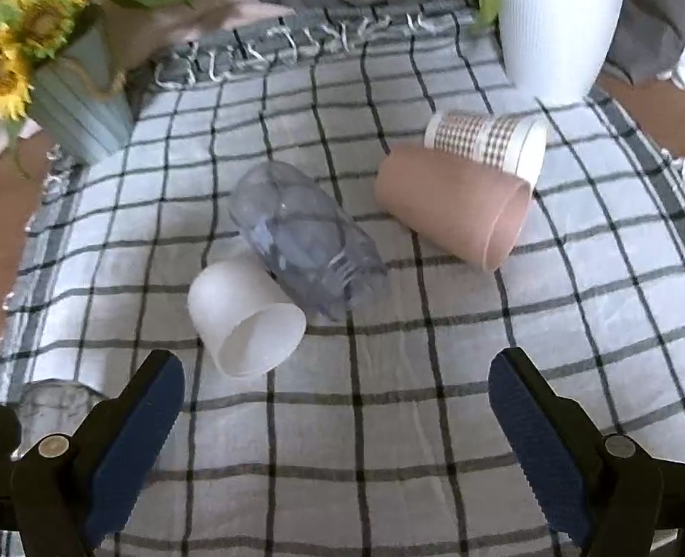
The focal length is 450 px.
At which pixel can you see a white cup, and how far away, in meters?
(246,319), 0.268 meters

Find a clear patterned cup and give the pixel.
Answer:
[308, 239]

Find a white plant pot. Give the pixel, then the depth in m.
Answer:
[558, 25], 0.332 m

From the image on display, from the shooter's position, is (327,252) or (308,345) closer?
(327,252)

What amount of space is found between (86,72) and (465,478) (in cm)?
51.0

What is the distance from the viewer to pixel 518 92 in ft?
1.44

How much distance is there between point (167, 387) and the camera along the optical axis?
0.10 metres

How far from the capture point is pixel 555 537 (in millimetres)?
223

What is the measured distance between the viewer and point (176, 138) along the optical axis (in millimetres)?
480

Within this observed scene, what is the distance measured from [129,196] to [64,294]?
0.424ft

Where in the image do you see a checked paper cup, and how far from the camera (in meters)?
[489, 141], 0.328 meters

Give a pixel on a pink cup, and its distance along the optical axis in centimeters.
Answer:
[457, 206], 30.1 centimeters

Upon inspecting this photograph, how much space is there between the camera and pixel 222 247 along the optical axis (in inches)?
15.05

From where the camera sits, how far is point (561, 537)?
8.75 inches

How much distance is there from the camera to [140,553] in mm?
250

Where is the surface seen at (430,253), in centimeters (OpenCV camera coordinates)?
(6.9, -1.9, 34.9)

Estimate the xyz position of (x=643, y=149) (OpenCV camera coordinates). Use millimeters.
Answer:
(305, -121, 363)

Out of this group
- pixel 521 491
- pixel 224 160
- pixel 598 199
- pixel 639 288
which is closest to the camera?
pixel 521 491

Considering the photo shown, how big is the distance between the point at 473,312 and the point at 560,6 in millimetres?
284

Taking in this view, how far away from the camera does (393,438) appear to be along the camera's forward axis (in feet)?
0.91

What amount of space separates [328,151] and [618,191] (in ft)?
0.93
